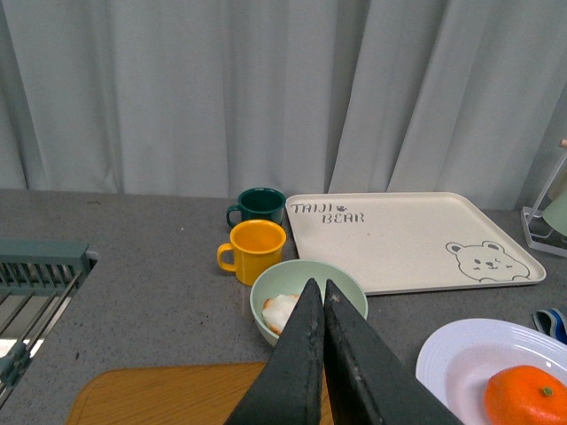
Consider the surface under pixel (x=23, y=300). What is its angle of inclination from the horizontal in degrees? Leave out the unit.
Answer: 6
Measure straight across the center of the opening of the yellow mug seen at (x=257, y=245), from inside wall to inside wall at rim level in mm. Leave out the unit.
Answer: 67
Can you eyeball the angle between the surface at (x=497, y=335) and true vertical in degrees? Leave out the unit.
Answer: 72
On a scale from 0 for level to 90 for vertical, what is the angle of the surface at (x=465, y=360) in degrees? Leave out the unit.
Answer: 38
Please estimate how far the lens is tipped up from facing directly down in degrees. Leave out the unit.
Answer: 60
